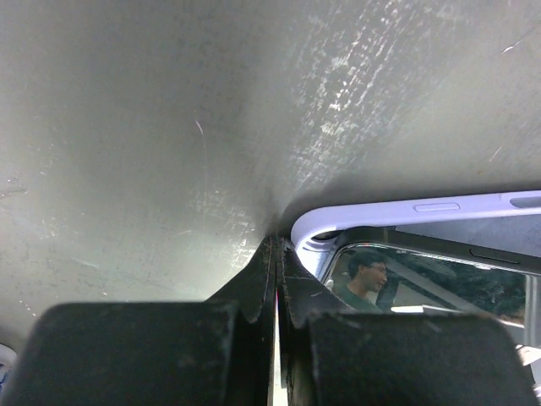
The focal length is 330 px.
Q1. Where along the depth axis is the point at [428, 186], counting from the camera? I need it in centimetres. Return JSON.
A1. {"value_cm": 13}

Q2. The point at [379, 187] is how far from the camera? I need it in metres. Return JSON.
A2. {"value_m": 0.13}

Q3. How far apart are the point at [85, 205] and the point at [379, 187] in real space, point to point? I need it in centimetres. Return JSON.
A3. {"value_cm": 11}

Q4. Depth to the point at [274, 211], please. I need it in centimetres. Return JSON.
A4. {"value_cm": 13}

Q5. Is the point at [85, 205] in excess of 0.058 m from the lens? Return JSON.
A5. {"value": true}

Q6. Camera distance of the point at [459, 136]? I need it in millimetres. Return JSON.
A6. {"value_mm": 115}

